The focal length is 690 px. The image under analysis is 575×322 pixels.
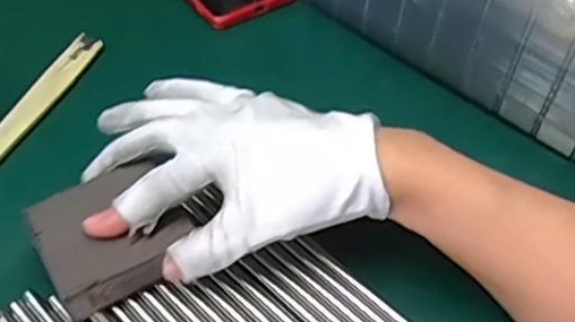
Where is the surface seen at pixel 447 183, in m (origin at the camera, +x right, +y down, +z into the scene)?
(0.075, 0.011, 0.324)

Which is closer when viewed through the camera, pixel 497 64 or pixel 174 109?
pixel 174 109

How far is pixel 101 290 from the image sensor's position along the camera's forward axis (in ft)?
1.066

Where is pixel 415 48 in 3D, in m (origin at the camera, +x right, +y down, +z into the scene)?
(0.086, -0.076, 0.463)

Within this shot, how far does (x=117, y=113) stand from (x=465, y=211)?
0.625 ft

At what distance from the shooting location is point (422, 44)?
1.501ft

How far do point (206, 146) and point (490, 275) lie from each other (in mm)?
151

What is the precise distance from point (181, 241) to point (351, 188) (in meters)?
0.085

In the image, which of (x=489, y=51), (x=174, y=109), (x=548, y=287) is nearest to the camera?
(x=548, y=287)

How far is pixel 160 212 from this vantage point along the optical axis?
330mm

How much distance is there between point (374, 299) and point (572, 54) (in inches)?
7.07

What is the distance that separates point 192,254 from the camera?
329 millimetres

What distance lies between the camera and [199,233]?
33.0 centimetres

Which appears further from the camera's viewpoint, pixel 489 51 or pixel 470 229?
pixel 489 51

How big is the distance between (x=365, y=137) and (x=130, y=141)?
12.1 cm

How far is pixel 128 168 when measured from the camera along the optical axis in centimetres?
36.1

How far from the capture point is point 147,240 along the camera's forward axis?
337 mm

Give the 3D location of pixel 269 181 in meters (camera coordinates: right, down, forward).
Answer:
(-0.008, 0.010, 0.324)

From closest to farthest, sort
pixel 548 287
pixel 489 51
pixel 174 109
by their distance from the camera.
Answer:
pixel 548 287
pixel 174 109
pixel 489 51

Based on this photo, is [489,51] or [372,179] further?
[489,51]

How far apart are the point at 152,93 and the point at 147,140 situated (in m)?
0.056

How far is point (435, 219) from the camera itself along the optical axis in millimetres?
330

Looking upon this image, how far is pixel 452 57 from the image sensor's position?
0.448 meters
